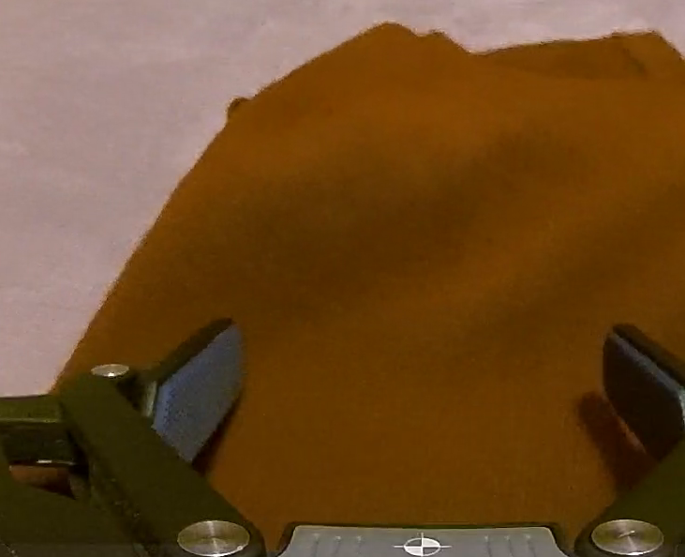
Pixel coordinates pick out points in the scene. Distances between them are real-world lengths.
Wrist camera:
How much is the distance from point (483, 151) to point (183, 383)? No need to be exact.
Answer: 12 centimetres
Find out if point (183, 383) is farther than 15 centimetres from the camera
Answer: no
Tell me how far into the scene point (37, 127) sits, measured from the camera. No need to be exact.
Answer: 27 centimetres
Work out how far point (483, 151) is from the camera's viewpoint. No need to be exact.
Answer: 20 centimetres
Depth to point (102, 403), please. No need to be exact.
Answer: 9 centimetres
